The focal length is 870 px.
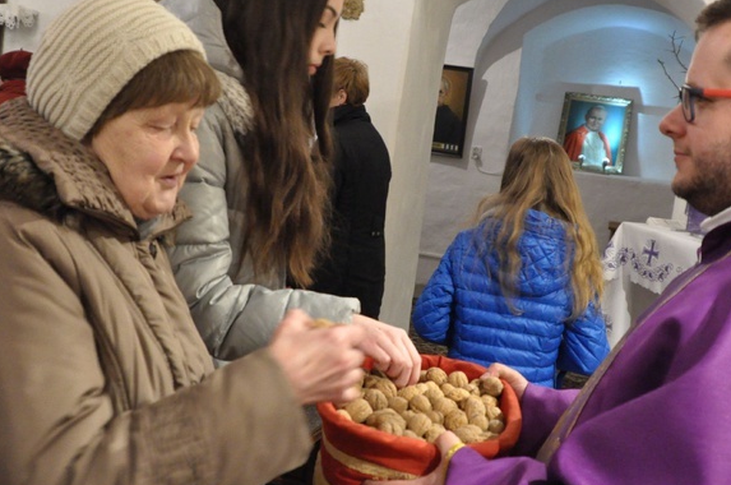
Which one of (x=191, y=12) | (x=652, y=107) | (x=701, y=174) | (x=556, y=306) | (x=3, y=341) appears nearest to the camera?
(x=3, y=341)

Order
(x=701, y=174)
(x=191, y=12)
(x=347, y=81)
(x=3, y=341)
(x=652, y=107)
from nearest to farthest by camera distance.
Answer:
1. (x=3, y=341)
2. (x=701, y=174)
3. (x=191, y=12)
4. (x=347, y=81)
5. (x=652, y=107)

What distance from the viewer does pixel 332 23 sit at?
1909 millimetres

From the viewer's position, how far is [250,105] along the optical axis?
1795mm

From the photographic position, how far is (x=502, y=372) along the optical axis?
187 centimetres

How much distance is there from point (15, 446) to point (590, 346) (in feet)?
8.28

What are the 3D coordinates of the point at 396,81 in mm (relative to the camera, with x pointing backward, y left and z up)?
(-5155, -181, 951)

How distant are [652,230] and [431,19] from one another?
1961 millimetres

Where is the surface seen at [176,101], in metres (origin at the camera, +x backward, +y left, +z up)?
(-1.28, 0.28, 0.21)

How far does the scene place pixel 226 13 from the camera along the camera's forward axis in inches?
73.3

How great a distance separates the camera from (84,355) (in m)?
1.11

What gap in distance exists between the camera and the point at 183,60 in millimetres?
1279

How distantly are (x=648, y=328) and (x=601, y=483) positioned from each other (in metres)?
0.24

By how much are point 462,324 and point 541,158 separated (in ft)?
2.17

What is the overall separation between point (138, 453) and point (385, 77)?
4294 mm

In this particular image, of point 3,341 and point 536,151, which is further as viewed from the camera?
point 536,151

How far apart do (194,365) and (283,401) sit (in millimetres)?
255

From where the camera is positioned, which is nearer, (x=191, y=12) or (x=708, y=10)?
(x=708, y=10)

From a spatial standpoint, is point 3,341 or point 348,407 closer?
point 3,341

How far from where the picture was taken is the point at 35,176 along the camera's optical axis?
1159 mm

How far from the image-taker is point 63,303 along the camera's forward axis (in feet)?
3.63

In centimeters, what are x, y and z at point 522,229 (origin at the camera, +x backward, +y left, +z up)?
(-306, -55, 5)

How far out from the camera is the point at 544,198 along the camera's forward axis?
10.3 ft
